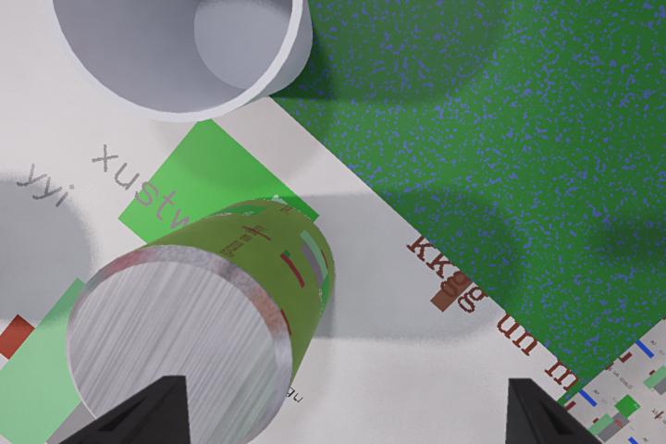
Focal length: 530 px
Operator: In the wrist image, what vertical offset does the can at (206, 317) have from the end effector's pointing axis (cm)?
Robot: up 0.4
Operator: In gripper-forward terms, how far away is the cup at (183, 51) from the tips (cm)? Just the number.
Robot: 14.2
Operator: Does the can at (206, 317) appear on the right-hand side relative to the gripper?
Robot: No
